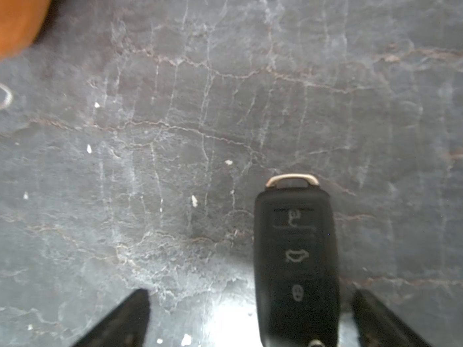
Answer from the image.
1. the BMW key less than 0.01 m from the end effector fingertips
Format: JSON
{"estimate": false}
